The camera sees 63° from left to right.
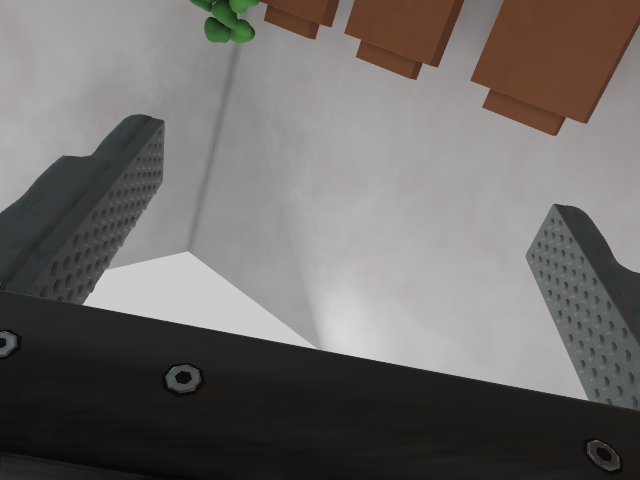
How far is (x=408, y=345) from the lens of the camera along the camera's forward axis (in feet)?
9.368

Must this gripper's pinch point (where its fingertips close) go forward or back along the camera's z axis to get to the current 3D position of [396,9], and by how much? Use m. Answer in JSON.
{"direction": "forward", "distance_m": 2.071}

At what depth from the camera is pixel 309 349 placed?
0.067 metres

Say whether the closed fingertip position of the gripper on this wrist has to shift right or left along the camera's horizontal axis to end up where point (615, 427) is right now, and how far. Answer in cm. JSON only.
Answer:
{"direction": "right", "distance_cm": 2.7}

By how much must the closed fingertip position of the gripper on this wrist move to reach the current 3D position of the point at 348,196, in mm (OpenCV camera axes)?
(149, -230, 2774)

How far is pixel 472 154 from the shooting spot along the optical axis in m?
2.481

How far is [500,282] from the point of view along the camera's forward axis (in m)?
2.502

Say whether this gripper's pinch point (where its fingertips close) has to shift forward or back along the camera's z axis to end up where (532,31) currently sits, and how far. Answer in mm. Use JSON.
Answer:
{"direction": "forward", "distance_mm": 1778}

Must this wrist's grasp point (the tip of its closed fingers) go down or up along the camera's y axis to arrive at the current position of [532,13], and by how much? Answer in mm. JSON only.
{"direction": "up", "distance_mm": 819}

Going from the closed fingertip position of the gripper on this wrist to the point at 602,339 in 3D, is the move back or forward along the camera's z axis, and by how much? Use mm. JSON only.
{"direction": "back", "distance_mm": 37}

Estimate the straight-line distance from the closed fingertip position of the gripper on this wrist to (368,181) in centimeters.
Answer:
271.2

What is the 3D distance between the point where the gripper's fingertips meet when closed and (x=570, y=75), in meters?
2.030

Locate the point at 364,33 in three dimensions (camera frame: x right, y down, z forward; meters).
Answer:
(0.198, -0.920, 2.328)

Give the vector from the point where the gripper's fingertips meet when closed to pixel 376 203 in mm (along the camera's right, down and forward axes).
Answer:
(296, -184, 2677)

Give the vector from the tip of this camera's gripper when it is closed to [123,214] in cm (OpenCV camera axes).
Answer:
(-5.7, 0.8, -2.9)

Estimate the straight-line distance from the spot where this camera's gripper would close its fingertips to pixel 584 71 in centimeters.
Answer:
202.4

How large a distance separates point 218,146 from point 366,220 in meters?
1.205

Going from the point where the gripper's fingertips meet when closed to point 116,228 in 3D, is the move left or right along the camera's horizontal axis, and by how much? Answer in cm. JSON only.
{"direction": "left", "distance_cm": 5.6}

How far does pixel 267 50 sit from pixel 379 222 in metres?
1.233

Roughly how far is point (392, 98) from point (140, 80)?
4.444ft
